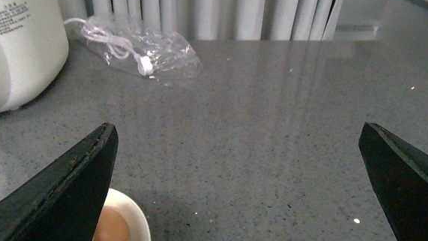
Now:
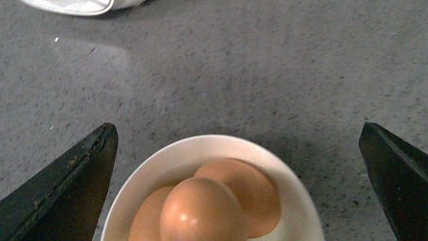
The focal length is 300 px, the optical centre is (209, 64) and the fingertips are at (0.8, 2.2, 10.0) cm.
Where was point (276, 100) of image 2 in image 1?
[133, 165]
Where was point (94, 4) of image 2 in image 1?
out of view
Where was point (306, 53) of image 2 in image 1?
[156, 130]
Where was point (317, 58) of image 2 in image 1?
[164, 133]
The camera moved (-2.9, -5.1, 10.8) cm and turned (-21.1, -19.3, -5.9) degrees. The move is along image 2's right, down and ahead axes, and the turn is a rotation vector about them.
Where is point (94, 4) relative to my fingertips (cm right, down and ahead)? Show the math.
Match in image 1: out of view, so can't triangulate
Depth by eye: about 30.8 cm
Right of the camera: about -11.9 cm
Down from the camera: about -6.3 cm
Offset = (right, down, depth) - fingertips = (-11.9, -6.3, 30.8) - (0.8, 2.2, 10.0) = (-12.7, -8.5, 20.8) cm
Is that point where the fingertips would close? no
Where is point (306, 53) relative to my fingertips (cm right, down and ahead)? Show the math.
Match in image 1: (156, 130)
Lens distortion: small
Corrected for the turn = (156, 130) rotated by (21.1, 19.3, 5.9) degrees = (258, 17)
Parallax in x = 258 - 306 = -48 px
Pixels from centre = 258 - 209 = 49 px
Depth = (focal length * move right - pixels from centre * move ahead) / parallax = (300 * (-2.9) - 49 * 10.8) / (-48) = (-870 - 529.2) / (-48) = -1399.2 / (-48) = 29.2 cm
Right of the camera = (x - centre x) * depth / focal length = (306 - 209) * 29.2 / 300 = 9.4 cm
Down from the camera = (y - centre y) * depth / focal length = (53 - 64) * 29.2 / 300 = -1.1 cm
Offset = (right, down, depth) - fingertips = (9.4, -1.1, 29.2) - (0.8, 2.2, 10.0) = (8.6, -3.3, 19.2) cm
Is that point where the fingertips would close? no
